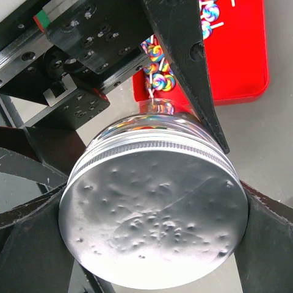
[INFO] estimated depth of the metal lid at (150, 183): 0.094 metres
[INFO] distant one of the spot at pixel (95, 69), the spot at pixel (223, 127): the spot at pixel (223, 127)
[INFO] distance camera to the spot at pixel (150, 19): 0.096 metres
[INFO] nearest pick (the spot at pixel (285, 249), the spot at pixel (133, 72)): the spot at pixel (285, 249)
[INFO] the spot at pixel (230, 92) camera range: 0.351 metres
[INFO] distance from the metal lid at (150, 183) to the spot at pixel (223, 127): 0.294 metres
